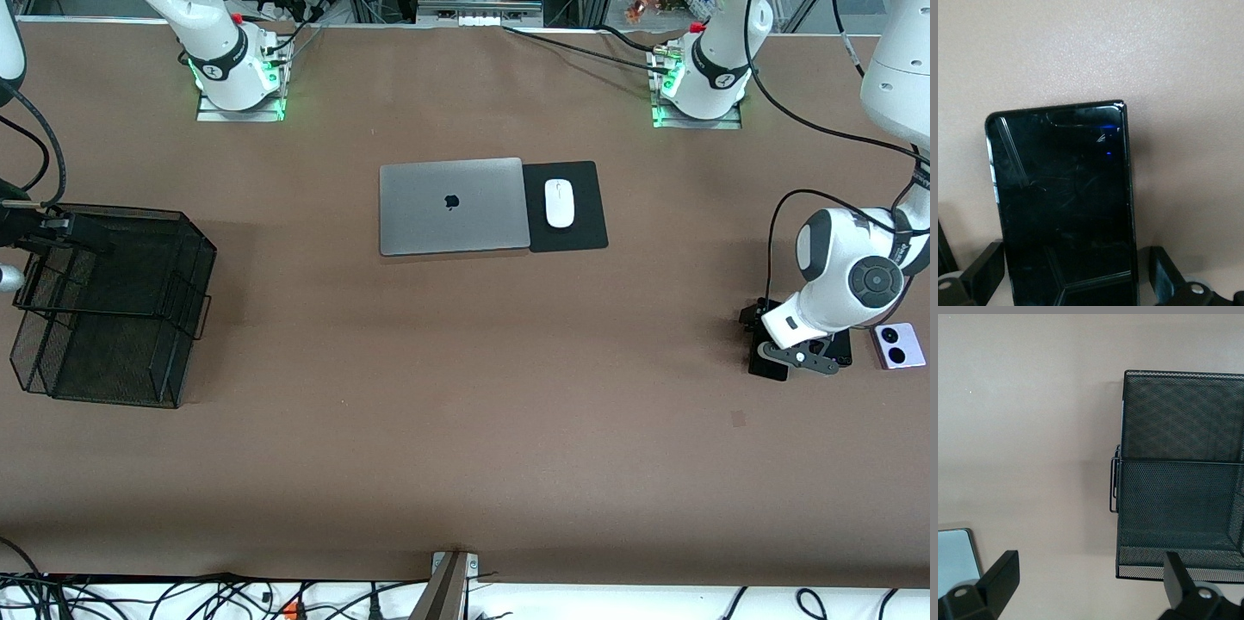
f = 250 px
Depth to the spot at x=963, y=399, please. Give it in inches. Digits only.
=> 20.3
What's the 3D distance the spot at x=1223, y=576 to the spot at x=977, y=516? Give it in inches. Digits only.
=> 20.3
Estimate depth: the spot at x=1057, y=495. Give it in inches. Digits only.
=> 21.3
